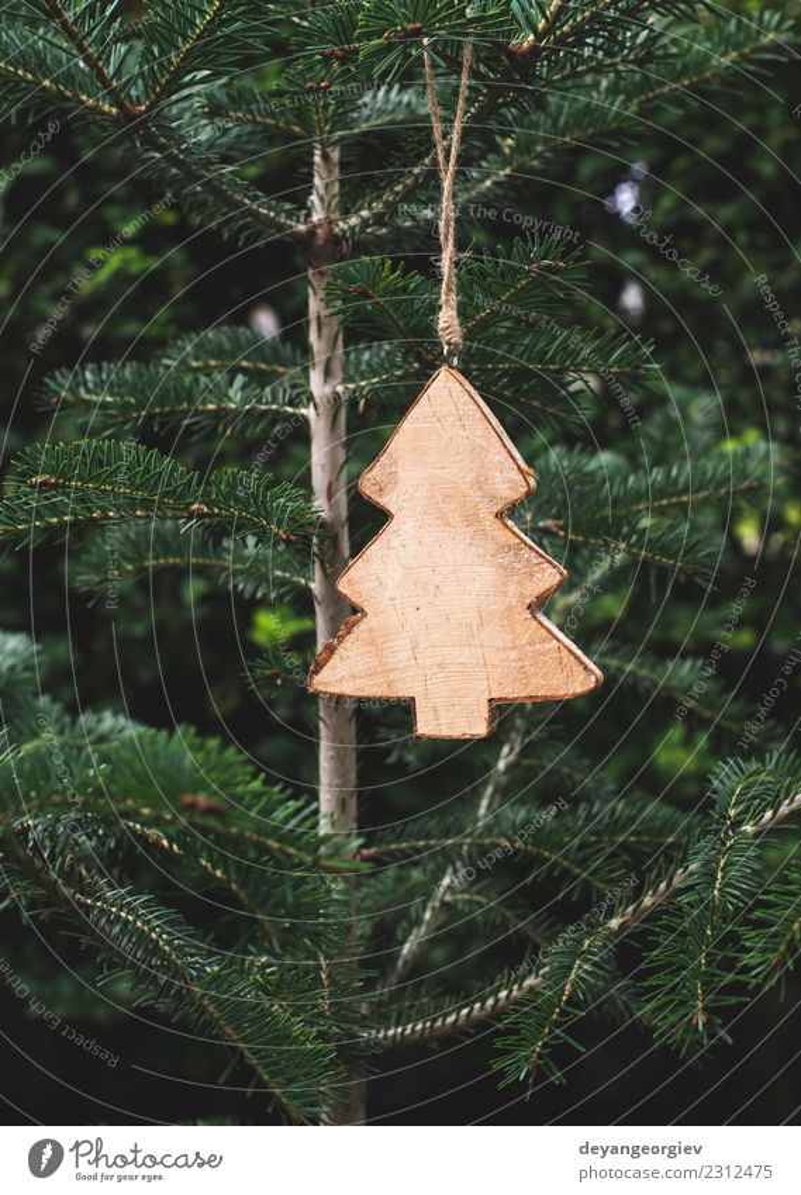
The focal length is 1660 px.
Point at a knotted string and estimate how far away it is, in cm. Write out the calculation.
Position in the image: (448, 200)
Edge pixels: (448, 358), (465, 45)
Span in the image = √((465 − 448)² + (358 − 45)²) = 313 px
Physical span ≈ 10.8 cm
Depth = focal length × physical span ÷ span in the image = 1660 × 10.8 ÷ 313 = 57.3 cm
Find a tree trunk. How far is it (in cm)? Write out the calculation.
Position in the image: (330, 546)
Edge pixels: (323, 145), (351, 1123)
Span in the image = √((351 − 323)² + (1123 − 145)²) = 978 px
Physical span ≈ 39.3 cm
Depth = focal length × physical span ÷ span in the image = 1660 × 39.3 ÷ 978 = 66.7 cm
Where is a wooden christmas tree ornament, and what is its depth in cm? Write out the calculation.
Position in the image: (449, 545)
Edge pixels: (427, 49), (455, 736)
Span in the image = √((455 − 427)² + (736 − 49)²) = 688 px
Physical span ≈ 23.7 cm
Depth = focal length × physical span ÷ span in the image = 1660 × 23.7 ÷ 688 = 57.2 cm
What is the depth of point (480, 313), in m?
0.602
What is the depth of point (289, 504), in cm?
59.2
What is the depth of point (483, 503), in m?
0.573
